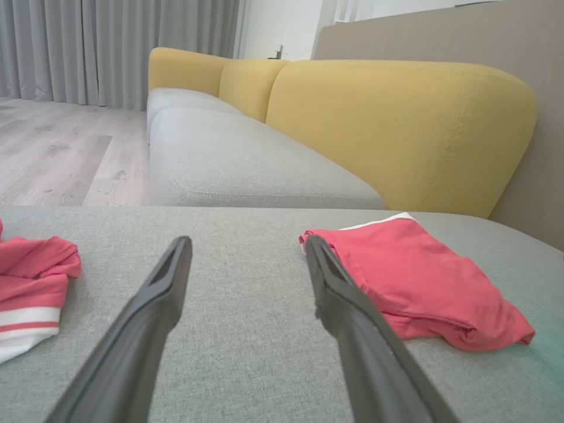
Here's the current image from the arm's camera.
Distance from camera: which is greater, the point at (x=532, y=89) or the point at (x=393, y=358)?
Answer: point at (x=532, y=89)
camera to the point at (x=305, y=221) distance pls
Use centimetres. Number only.
Answer: 42.0
farther from camera: the point at (x=560, y=43) than the point at (x=231, y=29)? Yes or no?
Answer: no
Along the viewing direction, how far away is the point at (x=248, y=197), in centimetres? Number only.
Answer: 60.6
How far from the camera would you say the point at (x=327, y=277) is, in centimetres? Number only.
Answer: 8.7
How far off is the point at (x=532, y=89) from the point at (x=231, y=29), in centimetres? Number only.
Answer: 323.4
